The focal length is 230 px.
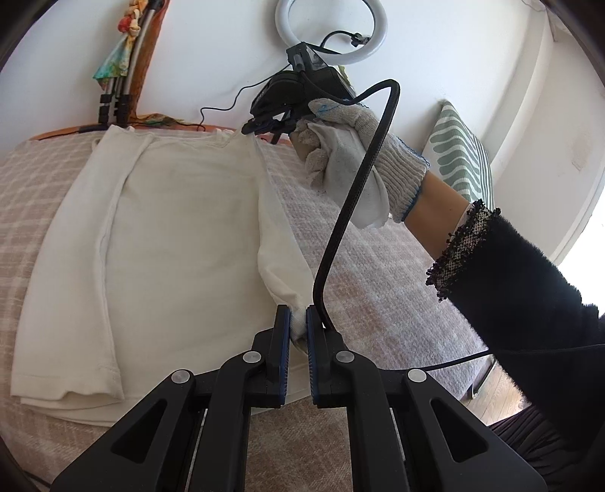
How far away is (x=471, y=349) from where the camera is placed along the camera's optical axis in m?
0.214

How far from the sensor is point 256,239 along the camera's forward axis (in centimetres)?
21.4

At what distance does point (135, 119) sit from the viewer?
0.337 meters

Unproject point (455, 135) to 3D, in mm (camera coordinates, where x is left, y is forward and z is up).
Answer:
(-581, 632, 424)

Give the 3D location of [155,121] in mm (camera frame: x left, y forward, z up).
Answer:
(297, 359, 268)

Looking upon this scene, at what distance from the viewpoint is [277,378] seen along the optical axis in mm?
71

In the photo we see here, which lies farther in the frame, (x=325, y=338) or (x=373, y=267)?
(x=373, y=267)

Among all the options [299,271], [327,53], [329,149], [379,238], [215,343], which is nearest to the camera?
[215,343]

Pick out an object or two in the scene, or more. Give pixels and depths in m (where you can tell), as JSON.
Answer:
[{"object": "ring light", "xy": [332, 32]}, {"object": "striped pillow", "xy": [459, 151], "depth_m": 0.633}]

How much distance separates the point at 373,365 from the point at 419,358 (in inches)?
5.84

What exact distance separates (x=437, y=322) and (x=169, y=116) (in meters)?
0.631

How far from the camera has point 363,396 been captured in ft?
0.192

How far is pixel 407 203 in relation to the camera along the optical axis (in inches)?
6.49

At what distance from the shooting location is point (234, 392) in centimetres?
6.0

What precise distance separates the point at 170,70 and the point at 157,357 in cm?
54.1

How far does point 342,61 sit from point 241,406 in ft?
1.892

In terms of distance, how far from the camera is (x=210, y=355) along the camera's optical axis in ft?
0.396

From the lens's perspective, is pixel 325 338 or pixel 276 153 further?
pixel 276 153
